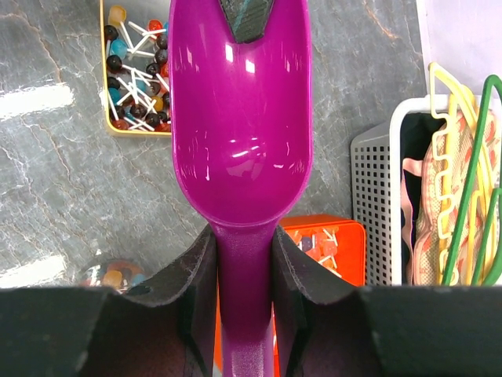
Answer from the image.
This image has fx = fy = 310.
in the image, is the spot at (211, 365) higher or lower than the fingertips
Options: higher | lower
lower
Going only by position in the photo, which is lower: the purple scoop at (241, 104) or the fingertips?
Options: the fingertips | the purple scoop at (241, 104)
the fingertips
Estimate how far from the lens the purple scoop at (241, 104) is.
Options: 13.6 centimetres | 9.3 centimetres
13.6 centimetres
